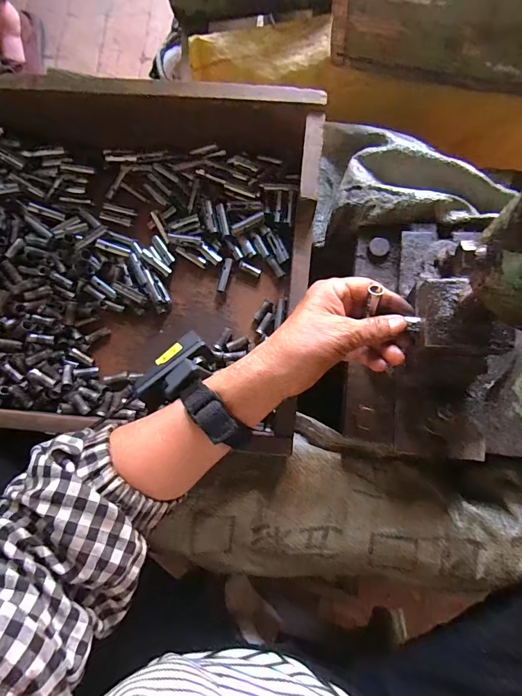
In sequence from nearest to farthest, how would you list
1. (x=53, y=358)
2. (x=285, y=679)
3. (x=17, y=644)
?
1. (x=17, y=644)
2. (x=285, y=679)
3. (x=53, y=358)

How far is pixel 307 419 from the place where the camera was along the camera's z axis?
0.424 metres

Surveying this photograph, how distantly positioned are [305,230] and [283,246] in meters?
0.049

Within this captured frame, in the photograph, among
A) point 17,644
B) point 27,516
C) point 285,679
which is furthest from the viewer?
point 285,679

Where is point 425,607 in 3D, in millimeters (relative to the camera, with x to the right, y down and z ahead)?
(297, 468, 706)

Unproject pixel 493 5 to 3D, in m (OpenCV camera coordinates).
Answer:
(0.220, -0.324, 0.372)

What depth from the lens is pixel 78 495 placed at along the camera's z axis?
0.863 ft

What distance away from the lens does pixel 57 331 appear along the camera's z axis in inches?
16.12

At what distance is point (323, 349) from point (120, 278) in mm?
248

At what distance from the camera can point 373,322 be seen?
1.006 ft

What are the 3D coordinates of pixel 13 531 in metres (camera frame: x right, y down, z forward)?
(-0.160, 0.119, 0.253)

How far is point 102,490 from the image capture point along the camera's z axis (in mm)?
277

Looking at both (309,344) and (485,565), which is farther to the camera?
(485,565)

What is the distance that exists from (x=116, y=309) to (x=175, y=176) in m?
0.162

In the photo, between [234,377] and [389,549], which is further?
[389,549]

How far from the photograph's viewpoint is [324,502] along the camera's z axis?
0.382 metres

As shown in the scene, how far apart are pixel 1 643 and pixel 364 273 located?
377mm

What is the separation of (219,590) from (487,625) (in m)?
0.314

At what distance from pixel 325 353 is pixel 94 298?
0.878 ft

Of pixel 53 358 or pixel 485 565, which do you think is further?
pixel 53 358

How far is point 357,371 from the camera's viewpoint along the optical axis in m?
0.372

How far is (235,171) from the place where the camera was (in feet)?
1.397

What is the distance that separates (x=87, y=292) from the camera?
16.56 inches
